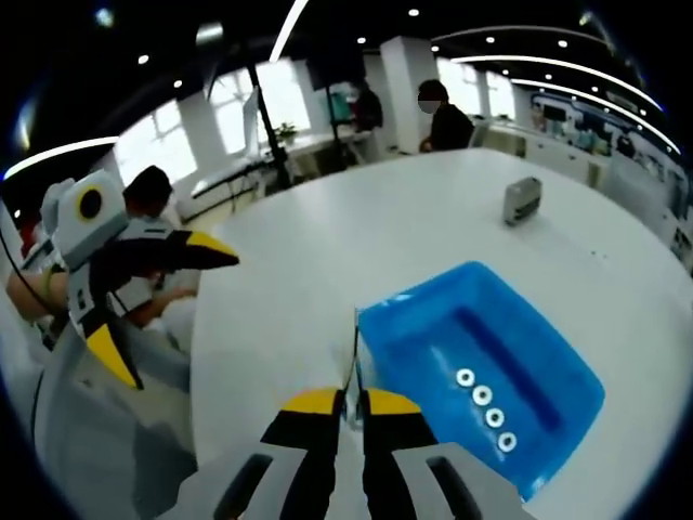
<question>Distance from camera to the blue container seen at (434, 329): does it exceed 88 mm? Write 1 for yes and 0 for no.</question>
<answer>1</answer>
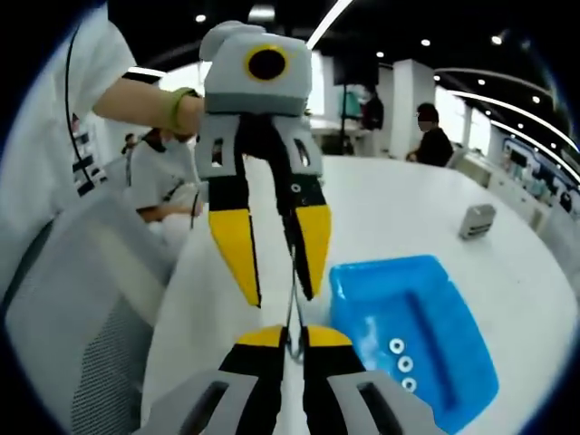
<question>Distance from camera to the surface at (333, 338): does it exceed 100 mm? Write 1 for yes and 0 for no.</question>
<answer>0</answer>
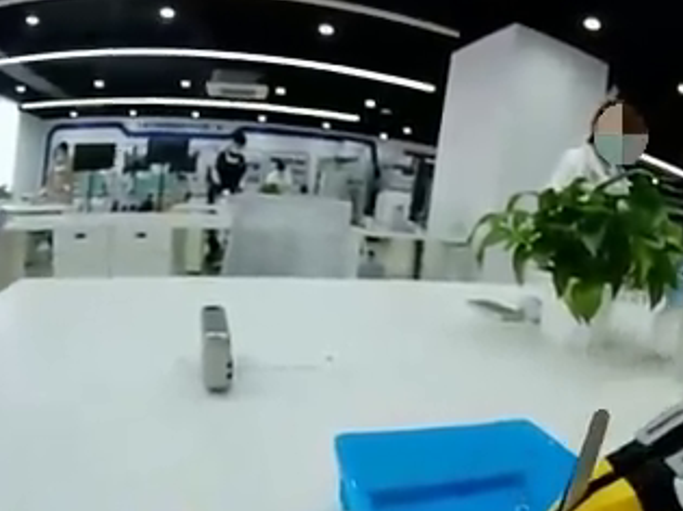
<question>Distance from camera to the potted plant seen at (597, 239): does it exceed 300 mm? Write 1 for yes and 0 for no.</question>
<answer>1</answer>
